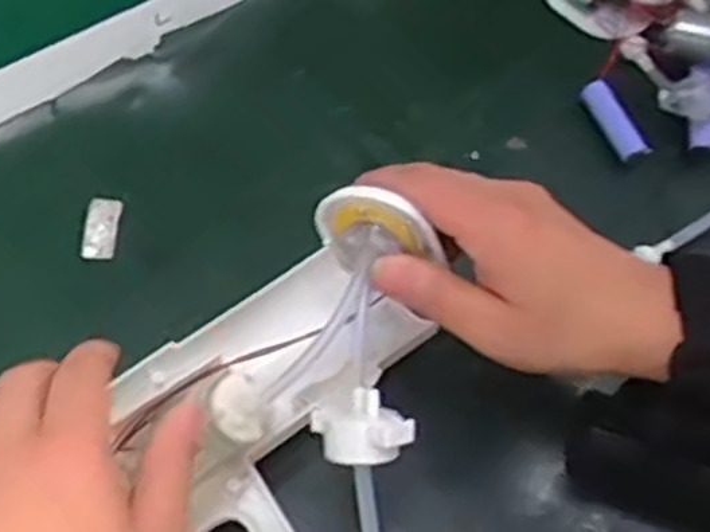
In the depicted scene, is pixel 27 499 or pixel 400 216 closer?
pixel 27 499

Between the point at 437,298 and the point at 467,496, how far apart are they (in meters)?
0.111

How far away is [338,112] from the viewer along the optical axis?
516 mm

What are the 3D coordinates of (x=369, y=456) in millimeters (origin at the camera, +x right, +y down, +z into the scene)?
(5, 69, 348)

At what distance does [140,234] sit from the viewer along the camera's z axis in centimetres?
48.8

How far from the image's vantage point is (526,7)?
0.589 m

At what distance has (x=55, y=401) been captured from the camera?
31.3cm

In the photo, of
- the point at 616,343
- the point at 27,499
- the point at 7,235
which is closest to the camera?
the point at 27,499

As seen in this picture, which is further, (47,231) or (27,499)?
(47,231)

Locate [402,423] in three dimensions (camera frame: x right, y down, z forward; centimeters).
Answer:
(1.7, 5.7, 34.8)

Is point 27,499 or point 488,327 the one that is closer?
point 27,499

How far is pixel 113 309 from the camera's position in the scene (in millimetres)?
467

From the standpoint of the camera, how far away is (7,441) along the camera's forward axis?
0.301 meters

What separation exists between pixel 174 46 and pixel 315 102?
86 mm

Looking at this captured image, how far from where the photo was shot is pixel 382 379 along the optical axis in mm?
430

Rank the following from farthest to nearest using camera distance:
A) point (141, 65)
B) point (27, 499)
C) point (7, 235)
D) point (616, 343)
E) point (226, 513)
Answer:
point (141, 65) > point (7, 235) > point (226, 513) > point (616, 343) > point (27, 499)

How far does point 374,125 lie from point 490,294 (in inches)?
7.50

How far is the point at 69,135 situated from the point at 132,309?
109mm

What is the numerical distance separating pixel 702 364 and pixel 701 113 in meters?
0.203

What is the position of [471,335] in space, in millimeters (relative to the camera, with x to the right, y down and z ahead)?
(43, 26, 359)

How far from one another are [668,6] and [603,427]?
11.33 inches

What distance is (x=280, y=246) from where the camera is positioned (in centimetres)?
47.6

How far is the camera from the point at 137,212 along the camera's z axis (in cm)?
49.2
